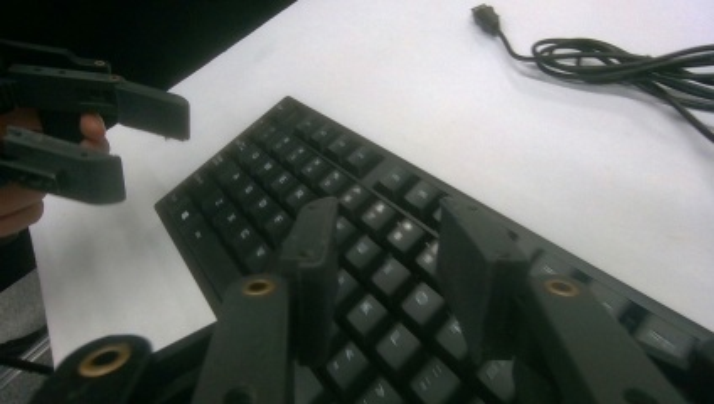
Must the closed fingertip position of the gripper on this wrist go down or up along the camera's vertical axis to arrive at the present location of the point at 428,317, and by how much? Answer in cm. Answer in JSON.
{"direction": "down", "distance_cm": 3.9}

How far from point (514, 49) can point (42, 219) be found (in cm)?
41.0

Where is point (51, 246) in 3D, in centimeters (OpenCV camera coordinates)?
(-24.2, 3.6, 28.8)

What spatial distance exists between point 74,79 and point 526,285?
230mm

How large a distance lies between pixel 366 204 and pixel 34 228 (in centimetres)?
30.8

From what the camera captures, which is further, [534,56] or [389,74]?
[389,74]

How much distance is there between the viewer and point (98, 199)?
0.148m

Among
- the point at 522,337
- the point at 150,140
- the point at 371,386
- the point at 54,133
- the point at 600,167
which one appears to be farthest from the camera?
the point at 150,140

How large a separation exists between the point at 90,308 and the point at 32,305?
1296 mm

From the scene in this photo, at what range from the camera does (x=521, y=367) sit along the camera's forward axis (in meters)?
0.071

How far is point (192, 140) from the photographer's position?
1.060ft

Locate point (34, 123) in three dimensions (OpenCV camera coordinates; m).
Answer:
(-0.177, -0.043, 0.199)

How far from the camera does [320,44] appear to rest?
1.186 feet

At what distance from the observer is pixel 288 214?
0.687 feet

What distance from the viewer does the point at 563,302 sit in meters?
0.064

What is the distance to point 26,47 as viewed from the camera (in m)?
0.194

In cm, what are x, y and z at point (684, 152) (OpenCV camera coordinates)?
(16.0, -2.4, 17.7)

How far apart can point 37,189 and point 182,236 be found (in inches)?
3.44

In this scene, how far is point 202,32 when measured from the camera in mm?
452

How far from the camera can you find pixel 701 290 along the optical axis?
14.0 centimetres

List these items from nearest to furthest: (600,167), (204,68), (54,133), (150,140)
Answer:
(600,167)
(54,133)
(150,140)
(204,68)

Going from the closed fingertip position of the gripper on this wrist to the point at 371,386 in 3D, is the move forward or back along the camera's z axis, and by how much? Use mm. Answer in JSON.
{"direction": "forward", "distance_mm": 24}

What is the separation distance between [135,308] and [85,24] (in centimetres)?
33.7

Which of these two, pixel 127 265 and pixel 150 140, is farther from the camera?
pixel 150 140

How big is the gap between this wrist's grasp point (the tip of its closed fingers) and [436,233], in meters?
0.064

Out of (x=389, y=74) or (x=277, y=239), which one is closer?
(x=277, y=239)

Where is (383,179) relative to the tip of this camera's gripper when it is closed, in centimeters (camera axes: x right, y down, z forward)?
(0.5, -1.9, 8.2)
